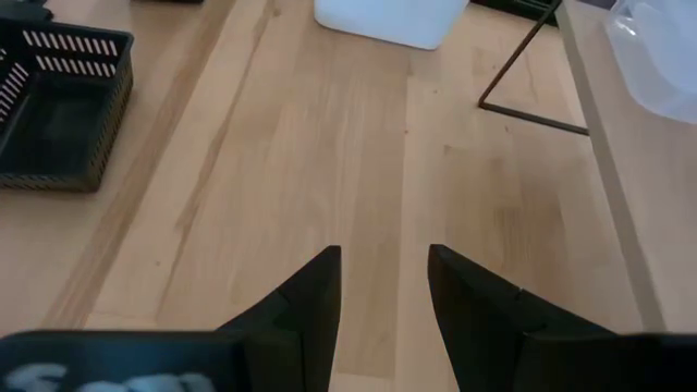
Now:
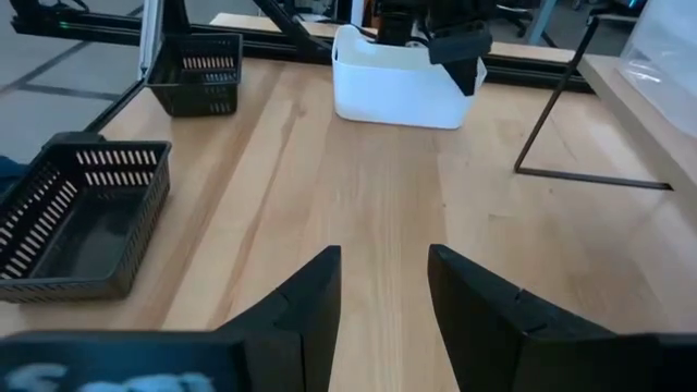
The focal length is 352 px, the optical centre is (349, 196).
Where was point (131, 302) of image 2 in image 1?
[101, 195]
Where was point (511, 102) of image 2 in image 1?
[492, 30]
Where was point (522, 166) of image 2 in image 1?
[486, 100]
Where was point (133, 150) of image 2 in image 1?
[90, 38]
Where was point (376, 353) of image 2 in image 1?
hidden
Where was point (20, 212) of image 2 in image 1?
out of view
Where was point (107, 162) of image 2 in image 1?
[60, 47]
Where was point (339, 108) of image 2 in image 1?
[317, 12]
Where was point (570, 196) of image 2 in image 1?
[521, 135]
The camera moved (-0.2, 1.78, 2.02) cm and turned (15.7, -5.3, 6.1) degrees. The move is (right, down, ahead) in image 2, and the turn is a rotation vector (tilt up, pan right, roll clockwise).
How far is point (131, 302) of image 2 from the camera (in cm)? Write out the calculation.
Same point in image 1: (101, 195)
Lens distortion: small
Without the rotation = (101, 195) rotated by (-15.7, 5.3, -6.1) degrees = (143, 316)
Disparity in y = 316 - 302 = 14 px
Pixels from centre = 316 - 196 = 120 px
Depth = (focal length · move down - pixels from centre · move ahead) / disparity = (352 · 1.78 - 120 · 2.02) / 14 = (626.56 - 242.4) / 14 = 384.16 / 14 = 27.4 cm
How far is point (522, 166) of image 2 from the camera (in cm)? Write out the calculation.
Same point in image 1: (486, 100)
Lens distortion: small
Without the rotation = (486, 100) rotated by (-15.7, 5.3, -6.1) degrees = (512, 181)
Disparity in y = 181 - 166 = 15 px
Pixels from centre = 181 - 196 = -15 px
Depth = (focal length · move down - pixels from centre · move ahead) / disparity = (352 · 1.78 - (-15) · 2.02) / 15 = (626.56 - (-30.3)) / 15 = 656.86 / 15 = 43.8 cm
